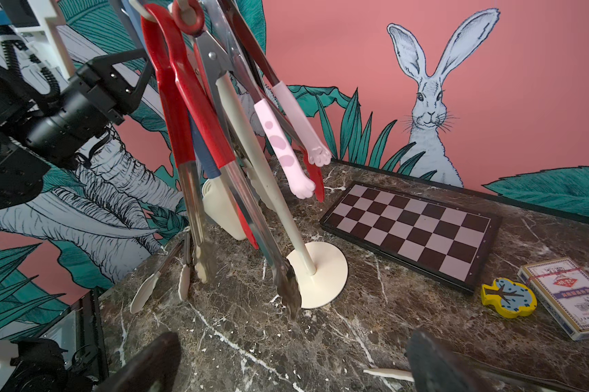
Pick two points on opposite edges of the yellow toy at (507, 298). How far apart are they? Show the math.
Real span ≈ 5.0 cm
Opposite edges: (501, 316), (514, 282)
Span in the image = √((514 - 501)² + (316 - 282)²) = 36 px
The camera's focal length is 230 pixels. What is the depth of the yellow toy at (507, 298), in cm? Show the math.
Depth = focal length × real span / span in the image = 230 × 5.0 / 36 = 31.9 cm
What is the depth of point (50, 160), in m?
0.32
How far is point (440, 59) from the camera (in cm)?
40.7
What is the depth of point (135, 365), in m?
0.07
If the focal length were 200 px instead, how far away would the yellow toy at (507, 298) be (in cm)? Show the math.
Depth = focal length × real span / span in the image = 200 × 5.0 / 36 = 27.8 cm
